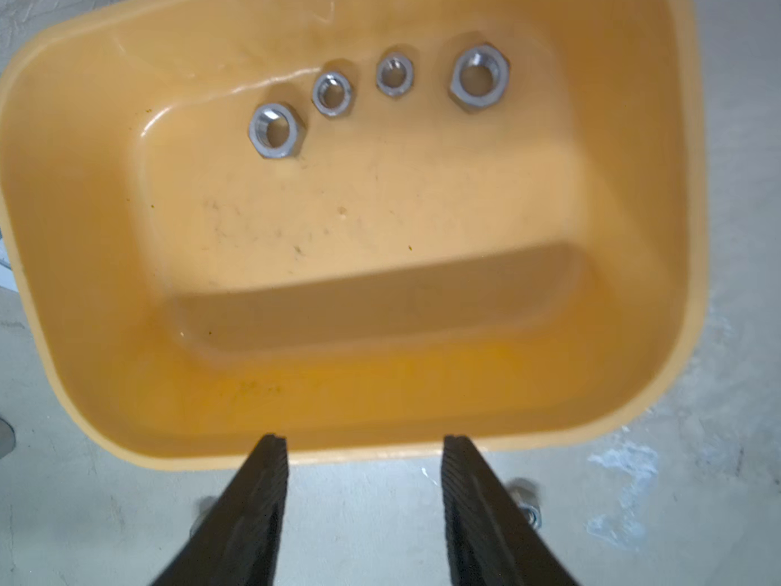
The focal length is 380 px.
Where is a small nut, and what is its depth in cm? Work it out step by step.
Pixel: (275, 116)
Edge pixels: (249, 130), (304, 130)
Apparent size = 304 - 249 = 55 px
Actual size ≈ 2.7 cm
Distance = focal length * actual size / apparent size = 380 * 2.7 / 55 = 18.7 cm
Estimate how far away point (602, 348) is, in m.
0.148
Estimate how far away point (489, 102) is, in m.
0.164
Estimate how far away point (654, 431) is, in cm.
19.2
